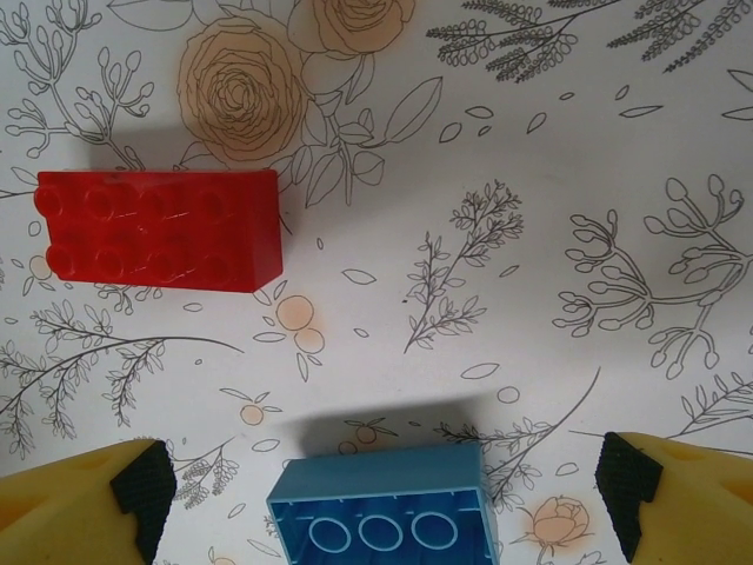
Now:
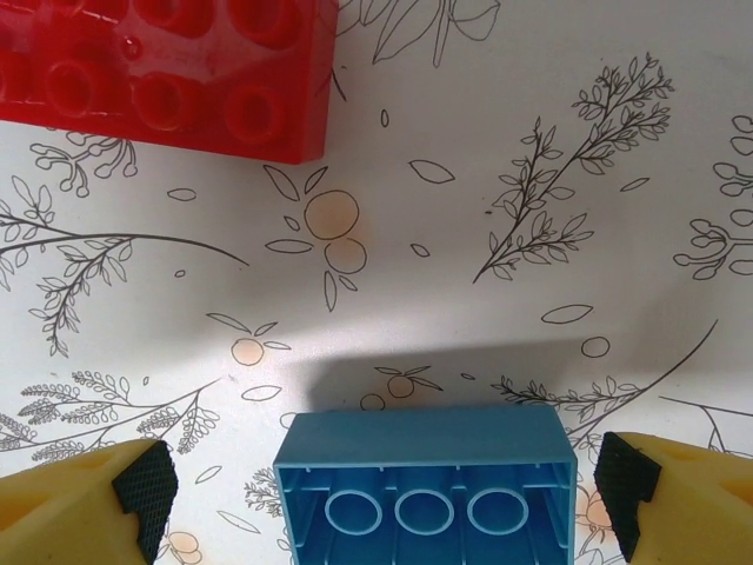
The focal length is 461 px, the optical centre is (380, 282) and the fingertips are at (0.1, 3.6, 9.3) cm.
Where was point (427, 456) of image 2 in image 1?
[375, 489]
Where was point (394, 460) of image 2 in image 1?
[350, 493]
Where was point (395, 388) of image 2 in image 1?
[362, 436]
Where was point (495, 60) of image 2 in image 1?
[389, 197]
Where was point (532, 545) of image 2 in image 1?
[476, 559]
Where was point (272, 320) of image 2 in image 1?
[266, 391]
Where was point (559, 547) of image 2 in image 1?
[486, 558]
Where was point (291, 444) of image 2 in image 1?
[280, 484]
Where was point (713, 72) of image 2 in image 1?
[546, 187]
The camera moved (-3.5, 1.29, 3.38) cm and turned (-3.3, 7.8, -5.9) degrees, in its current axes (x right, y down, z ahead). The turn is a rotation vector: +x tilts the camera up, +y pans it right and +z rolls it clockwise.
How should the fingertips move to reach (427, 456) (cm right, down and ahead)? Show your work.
Same point in image 1: (375, 489)
Lens distortion: small
Without the rotation = (375, 489) rotated by (3.3, -7.8, 5.9) degrees = (293, 456)
Parallax in x = 293 − 427 = -134 px
Pixels from centre = 293 − 380 = -87 px
Depth = (focal length × move right − pixels from centre × move ahead) / parallax = (461 × (-3.5) − (-87) × 3.38) / (-134) = (-1613.5 − (-294.06)) / (-134) = -1319.44 / (-134) = 9.8 cm
Right of the camera = (x − centre x) × depth / focal length = (427 − 380) × 9.8 / 461 = 1.0 cm
Down from the camera = (y − centre y) × depth / focal length = (456 − 282) × 9.8 / 461 = 3.7 cm
Offset = (right, down, depth) − fingertips = (1.0, 3.7, 9.8) − (0.1, 3.6, 9.3) = (0.9, 0.1, 0.5) cm
Between the fingers? yes
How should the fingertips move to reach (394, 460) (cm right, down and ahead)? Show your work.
Same point in image 1: (350, 493)
Lens distortion: small
Without the rotation = (350, 493) rotated by (3.3, -7.8, 5.9) degrees = (267, 458)
Parallax in x = 267 − 394 = -127 px
Pixels from centre = 267 − 380 = -113 px
Depth = (focal length × move right − pixels from centre × move ahead) / parallax = (461 × (-3.5) − (-113) × 3.38) / (-127) = (-1613.5 − (-381.94)) / (-127) = -1231.56 / (-127) = 9.7 cm
Right of the camera = (x − centre x) × depth / focal length = (394 − 380) × 9.7 / 461 = 0.3 cm
Down from the camera = (y − centre y) × depth / focal length = (460 − 282) × 9.7 / 461 = 3.7 cm
Offset = (right, down, depth) − fingertips = (0.3, 3.7, 9.7) − (0.1, 3.6, 9.3) = (0.2, 0.1, 0.4) cm
Between the fingers? yes
